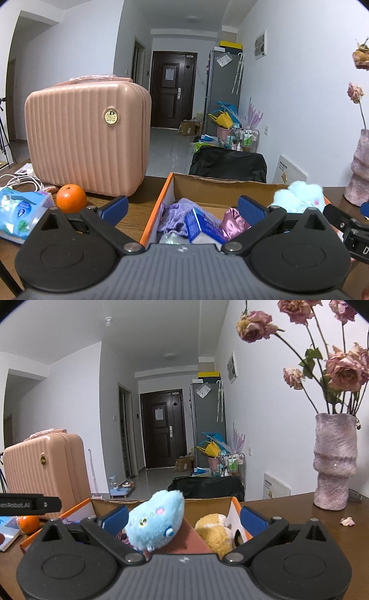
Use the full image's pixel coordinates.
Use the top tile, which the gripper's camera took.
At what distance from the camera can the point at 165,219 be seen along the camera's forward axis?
22.3 cm

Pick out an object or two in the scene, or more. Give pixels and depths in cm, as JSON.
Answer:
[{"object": "cardboard box", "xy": [221, 187], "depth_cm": 33.5}]

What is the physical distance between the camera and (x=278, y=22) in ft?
3.79

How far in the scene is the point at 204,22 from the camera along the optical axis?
9.763ft

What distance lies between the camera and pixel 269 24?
1338 mm

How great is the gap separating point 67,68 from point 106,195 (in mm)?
2896

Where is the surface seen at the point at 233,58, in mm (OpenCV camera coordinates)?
(821, -1580, 2445)

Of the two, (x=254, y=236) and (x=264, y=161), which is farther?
(x=264, y=161)

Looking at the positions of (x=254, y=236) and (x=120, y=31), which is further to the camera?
(x=120, y=31)

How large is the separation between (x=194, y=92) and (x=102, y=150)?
4.39 metres

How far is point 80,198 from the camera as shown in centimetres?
26.8

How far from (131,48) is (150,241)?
3.36 m

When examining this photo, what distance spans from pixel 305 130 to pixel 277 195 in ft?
3.47

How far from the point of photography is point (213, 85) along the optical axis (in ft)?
8.62

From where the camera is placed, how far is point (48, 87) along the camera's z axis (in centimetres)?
217.9

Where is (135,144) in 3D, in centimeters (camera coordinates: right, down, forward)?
(-8.8, -1.9, 30.6)

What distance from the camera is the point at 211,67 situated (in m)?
2.52

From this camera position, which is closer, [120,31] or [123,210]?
[123,210]
